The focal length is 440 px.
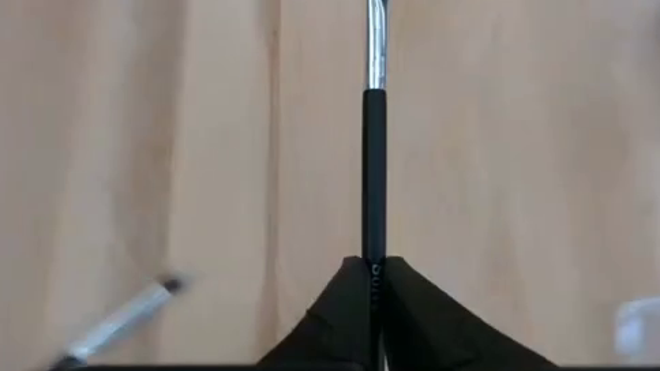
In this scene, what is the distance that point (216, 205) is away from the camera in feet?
0.60

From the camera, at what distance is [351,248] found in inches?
7.27

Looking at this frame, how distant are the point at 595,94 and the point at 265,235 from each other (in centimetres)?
18.3

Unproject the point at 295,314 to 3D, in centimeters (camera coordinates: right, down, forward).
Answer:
(-1.4, 5.1, 17.3)

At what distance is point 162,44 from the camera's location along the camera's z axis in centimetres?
20.2

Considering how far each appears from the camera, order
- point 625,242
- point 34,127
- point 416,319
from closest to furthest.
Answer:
point 416,319, point 34,127, point 625,242

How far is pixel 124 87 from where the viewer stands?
0.632ft

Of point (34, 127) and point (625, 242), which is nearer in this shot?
point (34, 127)

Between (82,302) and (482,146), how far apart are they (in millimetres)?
182

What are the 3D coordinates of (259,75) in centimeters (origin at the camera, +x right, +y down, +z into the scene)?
(-3.2, -5.0, 20.4)

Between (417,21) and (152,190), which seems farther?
(417,21)

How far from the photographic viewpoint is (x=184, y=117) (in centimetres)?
19.2

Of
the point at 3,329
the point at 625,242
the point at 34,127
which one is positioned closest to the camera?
the point at 3,329

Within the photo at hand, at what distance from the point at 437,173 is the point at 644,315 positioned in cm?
11.2

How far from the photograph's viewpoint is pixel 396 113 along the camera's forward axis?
208 mm

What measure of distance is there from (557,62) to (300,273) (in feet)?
0.57

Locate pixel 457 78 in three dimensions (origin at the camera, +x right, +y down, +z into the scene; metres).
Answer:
(0.063, -0.053, 0.219)

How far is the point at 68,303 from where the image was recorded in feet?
0.53

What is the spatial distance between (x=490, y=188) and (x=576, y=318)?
67 millimetres

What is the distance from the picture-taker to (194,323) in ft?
0.55

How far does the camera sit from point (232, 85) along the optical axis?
0.658 feet

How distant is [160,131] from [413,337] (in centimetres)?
15.4

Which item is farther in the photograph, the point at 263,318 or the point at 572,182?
the point at 572,182
